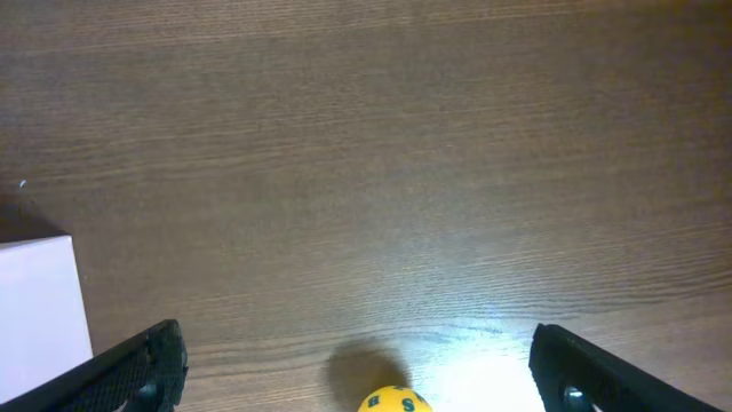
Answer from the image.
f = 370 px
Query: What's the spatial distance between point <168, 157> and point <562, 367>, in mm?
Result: approximately 296mm
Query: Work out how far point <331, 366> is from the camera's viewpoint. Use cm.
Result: approximately 31.6cm
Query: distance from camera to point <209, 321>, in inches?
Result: approximately 11.9in
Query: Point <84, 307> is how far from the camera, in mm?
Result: approximately 290mm
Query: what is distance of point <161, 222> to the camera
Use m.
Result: approximately 0.292m
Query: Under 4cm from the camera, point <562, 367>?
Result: no
